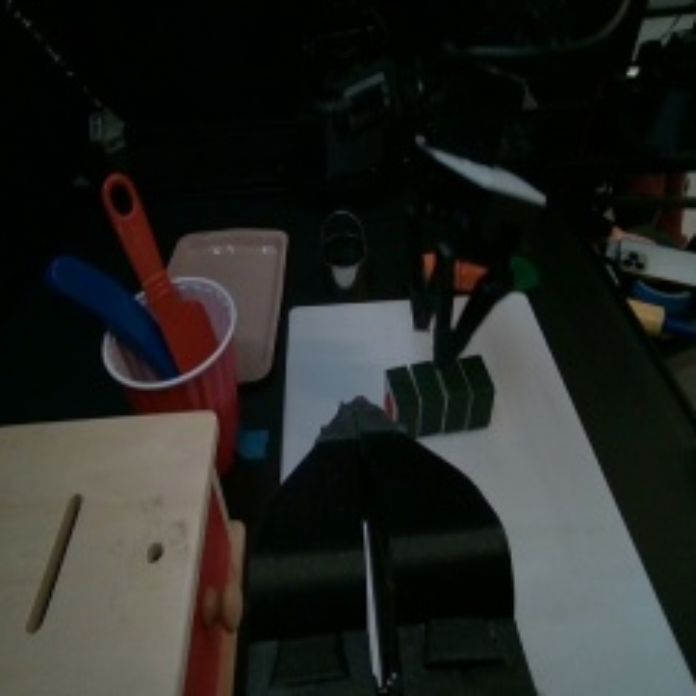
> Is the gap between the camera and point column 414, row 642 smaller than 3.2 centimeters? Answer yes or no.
no
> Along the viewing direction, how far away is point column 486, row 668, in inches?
I'd estimate 2.7 inches.
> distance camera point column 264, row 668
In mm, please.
It's roughly 72 millimeters from the lens.
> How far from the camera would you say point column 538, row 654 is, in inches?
11.1 inches.
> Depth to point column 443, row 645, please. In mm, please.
Close to 70 millimeters.
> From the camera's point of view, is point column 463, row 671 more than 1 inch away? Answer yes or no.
yes
